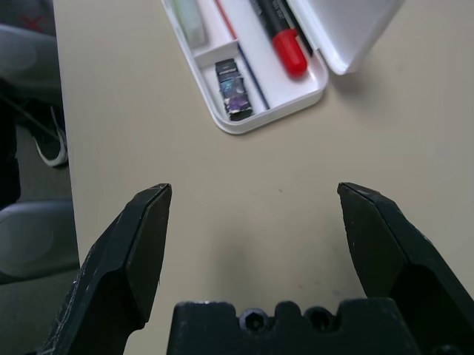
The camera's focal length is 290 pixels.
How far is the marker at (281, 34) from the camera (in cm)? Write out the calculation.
Actual span ≈ 1.8 cm
Edge pixels: (271, 40), (293, 29)
Span in the image = √((293 - 271)² + (40 - 29)²) = 25 px
Depth = focal length · actual span / span in the image = 290 · 1.8 / 25 = 20.9 cm
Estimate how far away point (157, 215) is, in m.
0.105
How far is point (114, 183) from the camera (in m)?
0.209
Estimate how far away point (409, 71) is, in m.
0.227
